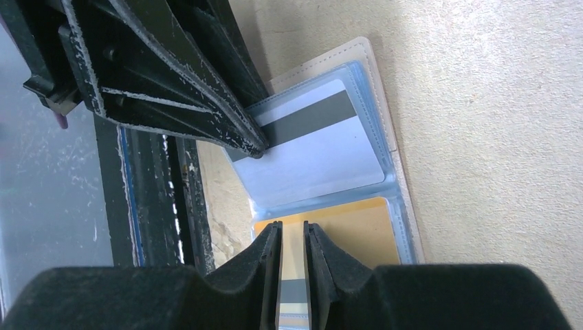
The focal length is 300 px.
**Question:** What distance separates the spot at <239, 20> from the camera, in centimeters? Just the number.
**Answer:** 20.0

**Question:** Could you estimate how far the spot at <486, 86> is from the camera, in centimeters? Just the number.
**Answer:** 12.6

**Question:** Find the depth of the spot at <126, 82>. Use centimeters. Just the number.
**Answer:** 13.2

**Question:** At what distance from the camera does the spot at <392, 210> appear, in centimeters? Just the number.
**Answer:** 14.4

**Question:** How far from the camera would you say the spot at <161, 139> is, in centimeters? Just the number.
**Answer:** 25.3

